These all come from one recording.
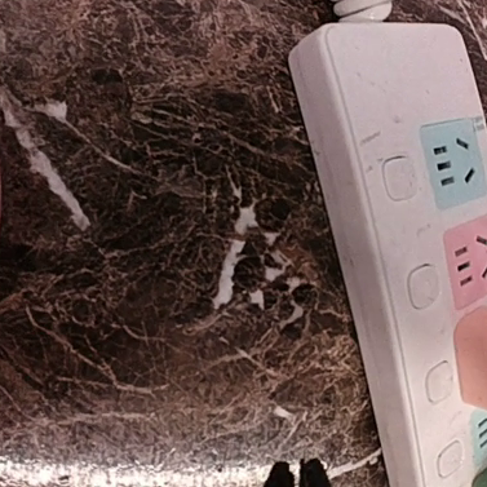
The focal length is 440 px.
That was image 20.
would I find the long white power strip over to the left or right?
right
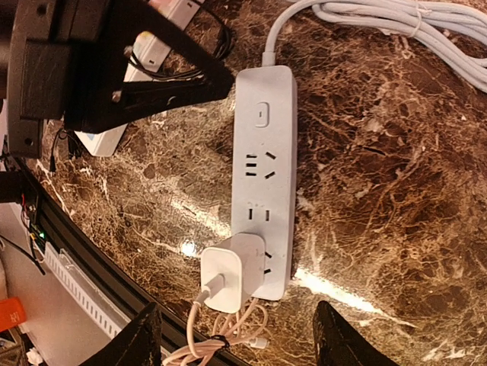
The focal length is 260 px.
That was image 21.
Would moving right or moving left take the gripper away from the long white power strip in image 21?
right
